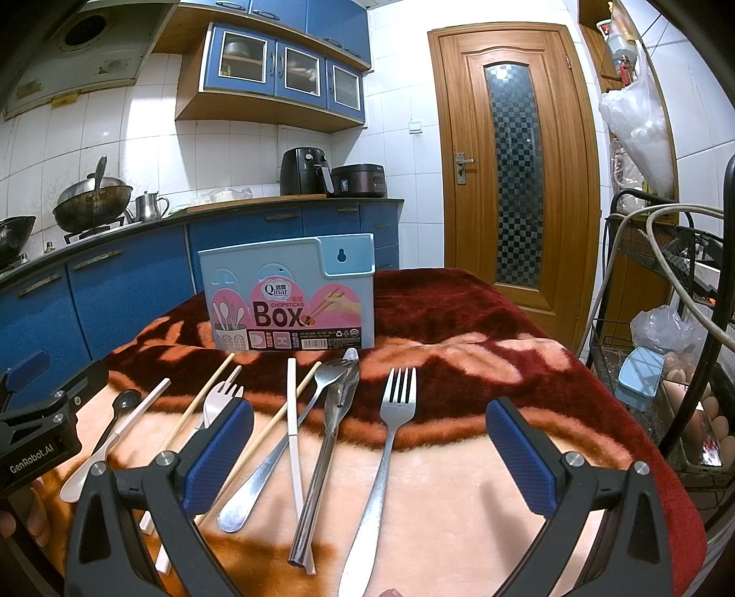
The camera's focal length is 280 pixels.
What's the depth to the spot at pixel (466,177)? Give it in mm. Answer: 1309 millimetres, roughly.
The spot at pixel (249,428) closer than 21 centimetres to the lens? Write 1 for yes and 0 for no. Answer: 1
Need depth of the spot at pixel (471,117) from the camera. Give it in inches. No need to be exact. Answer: Roughly 45 inches from the viewpoint.
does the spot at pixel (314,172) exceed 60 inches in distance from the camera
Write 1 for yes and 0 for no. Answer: 0
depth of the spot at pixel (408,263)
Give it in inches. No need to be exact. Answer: The spot at pixel (408,263) sits about 67 inches away.
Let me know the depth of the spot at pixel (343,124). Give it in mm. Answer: The camera is 1434 millimetres from the spot at pixel (343,124).
